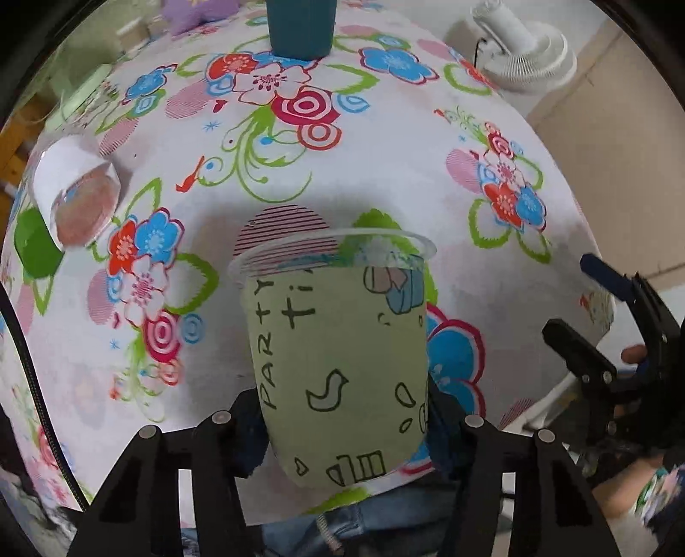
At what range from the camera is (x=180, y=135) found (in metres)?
0.15

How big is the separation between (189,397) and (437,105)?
28.4 cm

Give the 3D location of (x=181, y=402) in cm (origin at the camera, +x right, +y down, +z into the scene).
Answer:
(-9.2, 5.8, 11.9)

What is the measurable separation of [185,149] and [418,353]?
20.3 cm

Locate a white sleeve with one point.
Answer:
(75, 193)

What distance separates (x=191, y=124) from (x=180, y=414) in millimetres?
212

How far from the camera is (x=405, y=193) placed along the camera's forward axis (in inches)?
5.99

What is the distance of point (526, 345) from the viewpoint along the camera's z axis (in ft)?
0.47

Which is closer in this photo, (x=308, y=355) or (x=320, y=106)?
(x=308, y=355)

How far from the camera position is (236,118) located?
154 mm

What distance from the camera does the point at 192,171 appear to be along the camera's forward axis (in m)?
0.14

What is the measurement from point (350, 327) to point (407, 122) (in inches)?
6.97

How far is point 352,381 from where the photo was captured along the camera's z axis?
7.1 centimetres

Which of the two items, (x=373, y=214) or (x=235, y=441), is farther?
(x=373, y=214)

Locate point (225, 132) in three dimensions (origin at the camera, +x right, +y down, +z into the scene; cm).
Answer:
(-8.8, -12.3, 15.1)

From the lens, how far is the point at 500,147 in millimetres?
172

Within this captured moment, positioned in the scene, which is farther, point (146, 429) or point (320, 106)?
point (320, 106)

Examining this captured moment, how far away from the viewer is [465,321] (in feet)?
0.46
